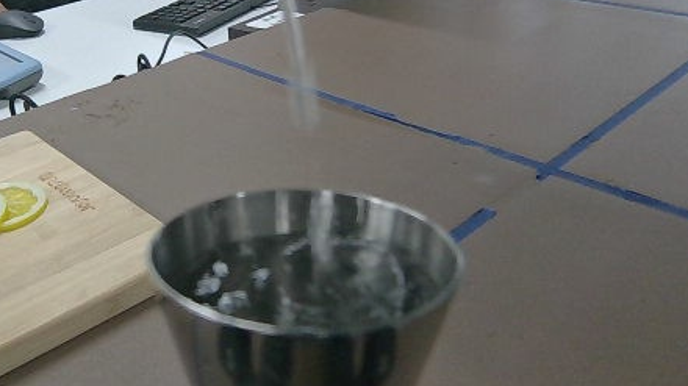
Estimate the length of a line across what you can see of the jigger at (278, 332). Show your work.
Real span: about 3.9 cm
Edges: (172, 332), (438, 332)
Apparent span = 438 - 172 = 266 px
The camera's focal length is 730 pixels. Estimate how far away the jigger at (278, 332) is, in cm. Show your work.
Distance = focal length * real span / apparent span = 730 * 3.9 / 266 = 10.7 cm
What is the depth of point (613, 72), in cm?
65.2
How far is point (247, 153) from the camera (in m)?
0.563
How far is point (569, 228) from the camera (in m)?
0.438
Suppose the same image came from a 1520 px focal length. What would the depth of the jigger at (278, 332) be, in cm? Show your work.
Distance = focal length * real span / apparent span = 1520 * 3.9 / 266 = 22.3 cm
